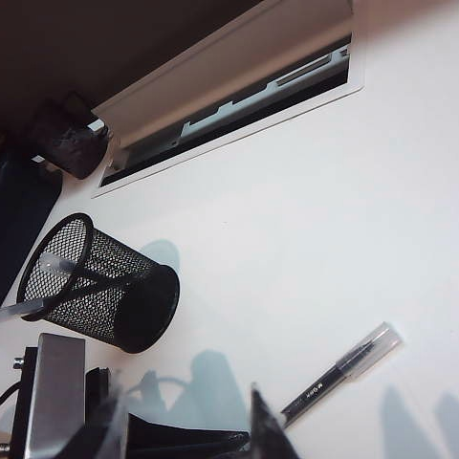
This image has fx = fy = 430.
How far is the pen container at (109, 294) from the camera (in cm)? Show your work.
Actual size ≈ 12.8 cm
Edges: (31, 259), (175, 307)
Apparent size = √((175 - 31)² + (307 - 259)²) = 152 px
Depth = focal length × actual size / apparent size = 430 × 12.8 / 152 = 36.2 cm
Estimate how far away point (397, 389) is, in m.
0.224
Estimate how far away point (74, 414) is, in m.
0.178
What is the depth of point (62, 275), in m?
0.376
